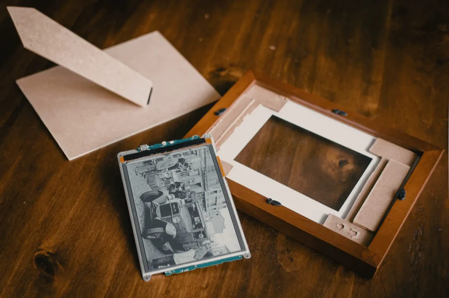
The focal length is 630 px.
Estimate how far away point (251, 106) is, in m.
0.759
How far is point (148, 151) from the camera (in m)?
0.700
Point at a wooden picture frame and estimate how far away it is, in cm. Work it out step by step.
Pixel: (310, 226)
Edges: (218, 101), (399, 228)
Apparent span = √((399 − 218)² + (228 − 101)²) = 221 px
Physical span ≈ 23.5 cm
Distance from the camera = focal length × physical span / apparent span = 630 × 23.5 / 221 = 67.0 cm
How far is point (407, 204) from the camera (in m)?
0.665
